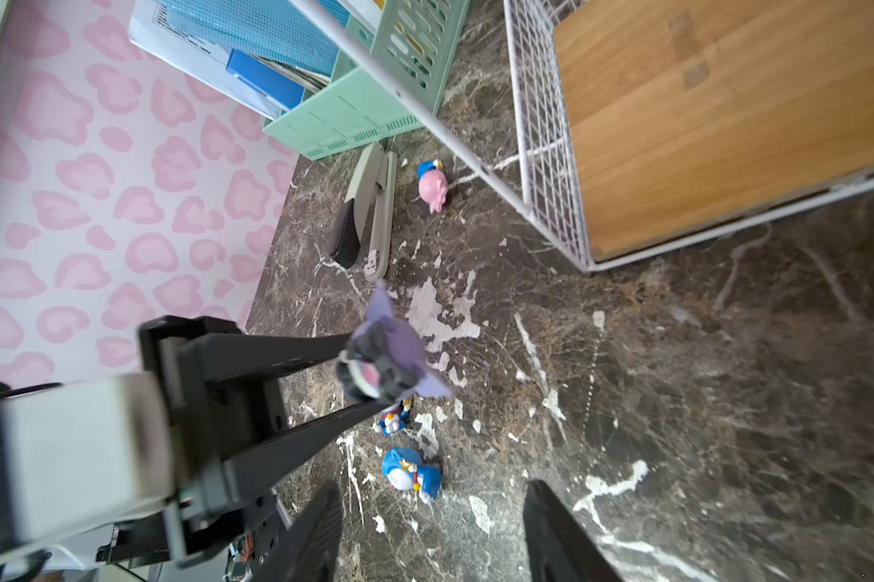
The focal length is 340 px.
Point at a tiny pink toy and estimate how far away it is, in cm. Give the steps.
Pixel: (432, 187)
Opposite edges: (426, 161), (439, 212)
Apparent size = √((439 − 426)² + (212 − 161)²) = 53 px
Real size ≈ 5.0 cm
Depth = focal length × real size / apparent size = 340 × 5.0 / 53 = 32.1 cm
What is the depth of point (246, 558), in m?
0.43
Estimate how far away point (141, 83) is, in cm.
53.9
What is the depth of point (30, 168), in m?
0.49
